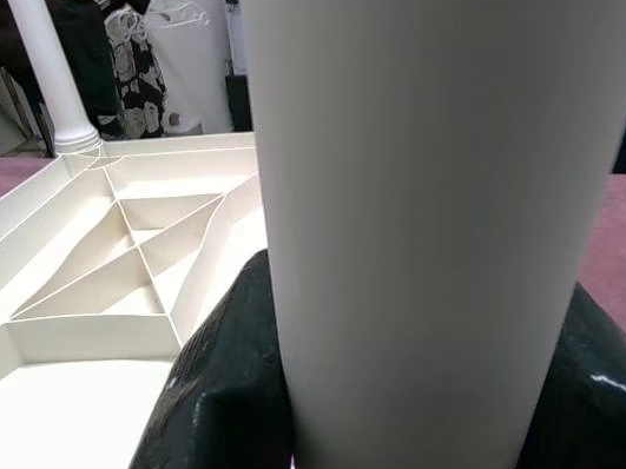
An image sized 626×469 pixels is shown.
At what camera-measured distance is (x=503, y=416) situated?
5.8 cm

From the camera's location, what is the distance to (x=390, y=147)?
2.03 inches

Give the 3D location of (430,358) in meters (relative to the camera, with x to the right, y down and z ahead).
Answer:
(0.013, 0.014, 0.053)

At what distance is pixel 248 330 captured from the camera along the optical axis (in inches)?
2.43

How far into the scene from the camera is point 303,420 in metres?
0.06

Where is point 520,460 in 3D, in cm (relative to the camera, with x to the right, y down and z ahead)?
(2.8, 3.0, 6.3)

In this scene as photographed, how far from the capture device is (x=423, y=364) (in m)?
0.05

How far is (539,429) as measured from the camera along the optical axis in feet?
0.20

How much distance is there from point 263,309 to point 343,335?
1.5 cm

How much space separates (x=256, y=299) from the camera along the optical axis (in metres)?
0.07

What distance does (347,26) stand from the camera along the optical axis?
0.05m

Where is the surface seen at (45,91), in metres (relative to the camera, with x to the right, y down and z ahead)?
(-0.327, -0.176, 0.590)

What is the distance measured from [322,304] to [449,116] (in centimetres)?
2.5

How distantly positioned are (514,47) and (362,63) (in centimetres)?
1.5

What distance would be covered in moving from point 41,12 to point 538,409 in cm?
69.5

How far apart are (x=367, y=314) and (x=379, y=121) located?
2.1cm

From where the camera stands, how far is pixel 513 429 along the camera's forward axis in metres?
0.06
